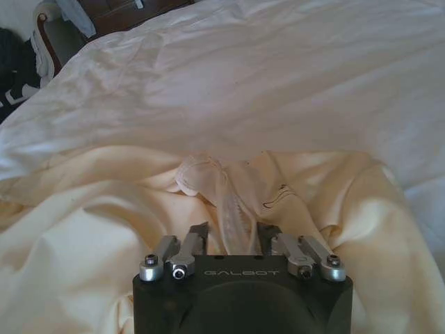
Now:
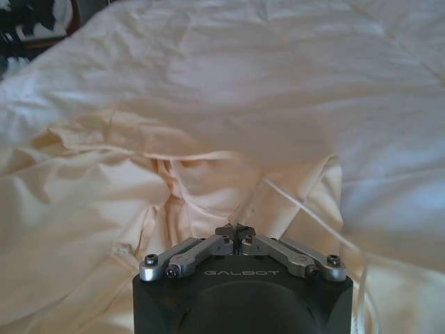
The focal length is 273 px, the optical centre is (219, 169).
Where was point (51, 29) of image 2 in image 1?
[38, 87]
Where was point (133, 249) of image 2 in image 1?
out of view
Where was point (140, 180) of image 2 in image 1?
[109, 250]
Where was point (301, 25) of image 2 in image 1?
[283, 11]
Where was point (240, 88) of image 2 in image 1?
[230, 93]
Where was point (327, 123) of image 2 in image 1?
[355, 108]
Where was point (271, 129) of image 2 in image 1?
[280, 134]
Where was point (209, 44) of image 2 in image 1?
[186, 56]
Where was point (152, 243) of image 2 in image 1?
out of view
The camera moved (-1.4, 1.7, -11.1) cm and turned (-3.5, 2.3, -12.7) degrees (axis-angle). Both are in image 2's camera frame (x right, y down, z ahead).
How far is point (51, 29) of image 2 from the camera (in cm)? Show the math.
Match in image 1: (38, 87)
Lens distortion: small
Corrected for the turn = (38, 87) rotated by (3.5, -2.3, 12.7) degrees = (43, 25)
Shift in x = 43 - 51 = -8 px, too small to triangulate
Estimated depth ≈ 265.2 cm
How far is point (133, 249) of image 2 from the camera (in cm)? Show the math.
Match in image 1: out of view, so can't triangulate
Estimated depth ≈ 30.5 cm
